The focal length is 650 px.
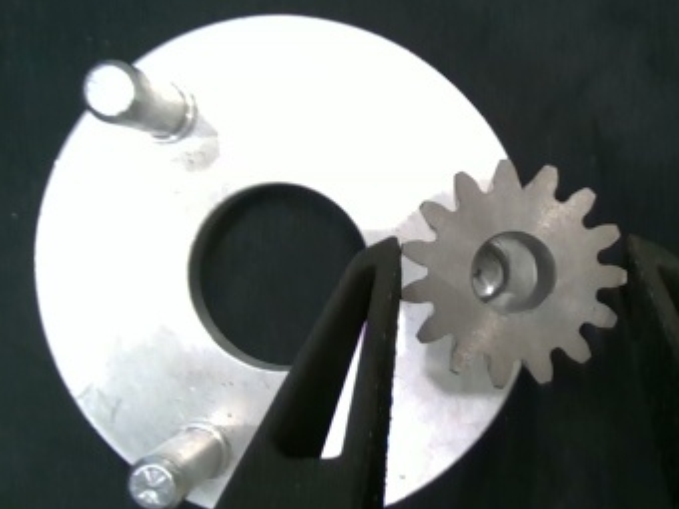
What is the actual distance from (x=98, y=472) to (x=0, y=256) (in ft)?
0.229

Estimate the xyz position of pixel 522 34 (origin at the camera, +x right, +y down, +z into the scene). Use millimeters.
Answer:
(49, -59, 170)

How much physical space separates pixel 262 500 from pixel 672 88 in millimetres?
149

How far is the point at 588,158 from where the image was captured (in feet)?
0.548

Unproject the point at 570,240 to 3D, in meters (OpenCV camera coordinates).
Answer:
(0.042, -0.003, 0.114)

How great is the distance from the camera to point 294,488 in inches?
2.88

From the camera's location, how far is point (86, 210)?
19.3 centimetres

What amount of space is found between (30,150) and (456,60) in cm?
12.5

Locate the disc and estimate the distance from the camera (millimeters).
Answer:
(142,258), 190 millimeters

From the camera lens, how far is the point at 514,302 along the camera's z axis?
0.122 metres

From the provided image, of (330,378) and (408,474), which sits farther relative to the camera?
(408,474)

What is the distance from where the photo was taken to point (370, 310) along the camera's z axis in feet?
0.340

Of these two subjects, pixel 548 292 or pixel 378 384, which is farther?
pixel 548 292

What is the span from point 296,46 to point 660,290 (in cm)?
11.8

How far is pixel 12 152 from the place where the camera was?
8.13 inches

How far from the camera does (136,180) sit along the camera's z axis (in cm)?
19.0

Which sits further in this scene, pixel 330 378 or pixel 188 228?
pixel 188 228

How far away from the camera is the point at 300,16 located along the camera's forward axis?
0.579ft
